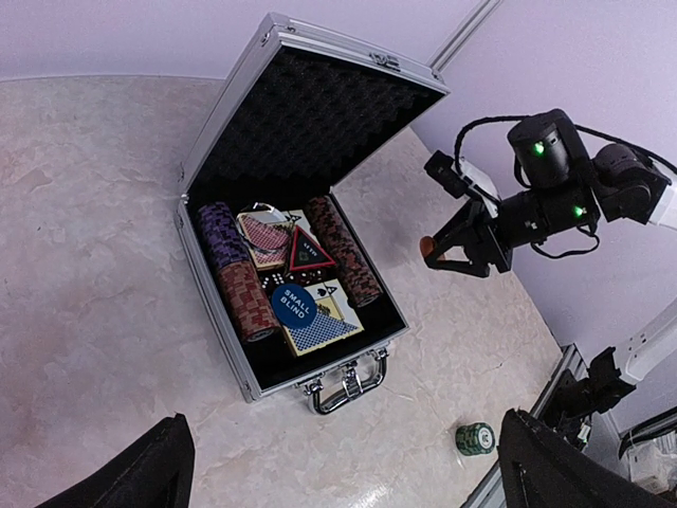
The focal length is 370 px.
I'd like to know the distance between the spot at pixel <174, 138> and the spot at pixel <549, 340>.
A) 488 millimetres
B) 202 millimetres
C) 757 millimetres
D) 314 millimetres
C

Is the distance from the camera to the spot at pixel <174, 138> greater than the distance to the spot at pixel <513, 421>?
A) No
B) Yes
B

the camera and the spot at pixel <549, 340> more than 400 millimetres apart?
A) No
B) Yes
B

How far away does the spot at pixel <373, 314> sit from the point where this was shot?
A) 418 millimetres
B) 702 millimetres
A

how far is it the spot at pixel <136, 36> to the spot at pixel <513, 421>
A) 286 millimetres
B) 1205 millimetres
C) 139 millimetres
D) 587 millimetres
D

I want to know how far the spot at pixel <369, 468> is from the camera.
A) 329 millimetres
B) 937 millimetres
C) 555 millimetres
A

